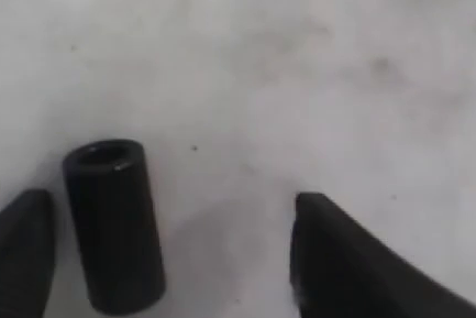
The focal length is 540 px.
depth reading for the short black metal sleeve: 4.2 inches
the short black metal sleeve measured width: 0.6 inches
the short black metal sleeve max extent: 1.5 inches
